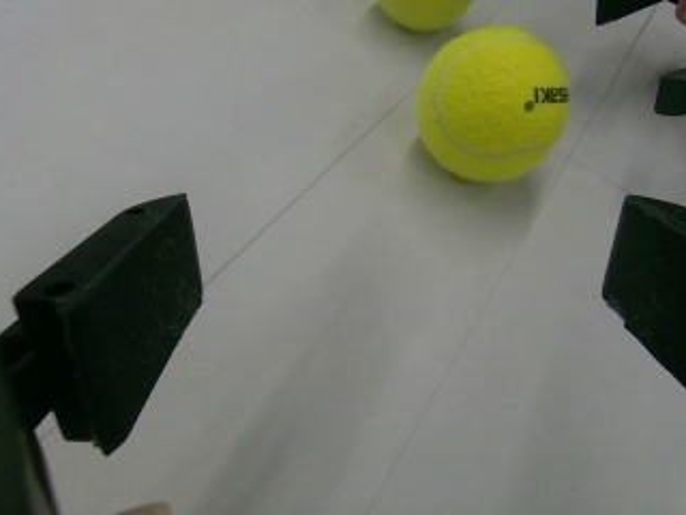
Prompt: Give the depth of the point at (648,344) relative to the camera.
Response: about 0.082 metres

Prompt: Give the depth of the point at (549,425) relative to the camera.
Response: about 0.163 metres

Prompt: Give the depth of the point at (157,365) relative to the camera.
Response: about 0.085 metres

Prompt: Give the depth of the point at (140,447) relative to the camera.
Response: about 0.140 metres

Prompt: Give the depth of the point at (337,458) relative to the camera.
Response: about 0.147 metres

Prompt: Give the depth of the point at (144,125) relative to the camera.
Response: about 0.211 metres

